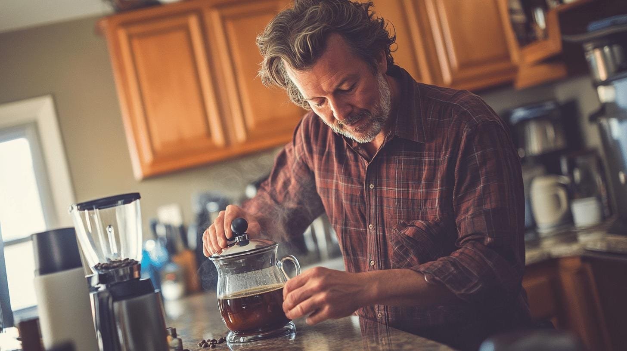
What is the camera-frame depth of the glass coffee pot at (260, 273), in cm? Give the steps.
Edge pixels: (241, 217), (241, 343)
Actual size across the line of sight ≈ 26.6 cm
Size in the image = 343 − 217 = 126 px
Focal length ≈ 570 px
Depth = focal length × actual size ÷ size in the image = 570 × 26.6 ÷ 126 = 120.3 cm
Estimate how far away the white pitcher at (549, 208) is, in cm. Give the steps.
Edge pixels: (549, 174), (549, 233)
Actual size across the line of sight ≈ 28.1 cm
Size in the image = 233 − 174 = 59 px
Depth = focal length × actual size ÷ size in the image = 570 × 28.1 ÷ 59 = 271.5 cm
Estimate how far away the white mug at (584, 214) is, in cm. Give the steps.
Edge pixels: (584, 197), (589, 227)
Actual size across the line of sight ≈ 13.9 cm
Size in the image = √((589 − 584)² + (227 − 197)²) = 30 px
Depth = focal length × actual size ÷ size in the image = 570 × 13.9 ÷ 30 = 264.1 cm
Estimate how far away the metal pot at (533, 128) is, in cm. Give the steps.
Edge pixels: (512, 135), (564, 123)
Actual size across the line of sight ≈ 27.8 cm
Size in the image = √((564 − 512)² + (135 − 123)²) = 53 px
Depth = focal length × actual size ÷ size in the image = 570 × 27.8 ÷ 53 = 299.0 cm
